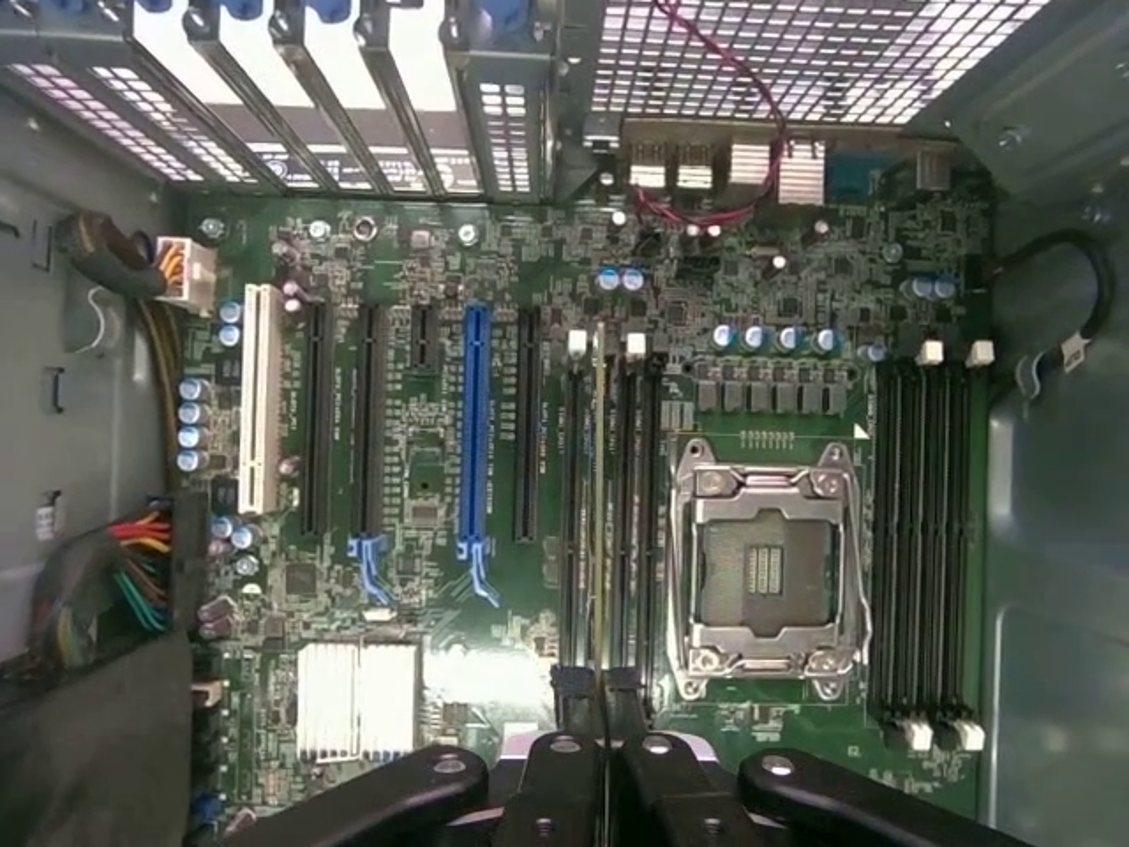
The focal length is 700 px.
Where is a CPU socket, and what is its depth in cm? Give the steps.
Pixel: (766, 592)
Edge pixels: (768, 675), (770, 466)
Span in pixels = sqrt((770 - 768)**2 + (675 - 466)**2) = 209 px
Actual span ~ 8.3 cm
Depth = focal length * actual span / span in pixels = 700 * 8.3 / 209 = 27.8 cm
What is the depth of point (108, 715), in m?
0.202
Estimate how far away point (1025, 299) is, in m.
0.265
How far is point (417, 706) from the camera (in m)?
0.271
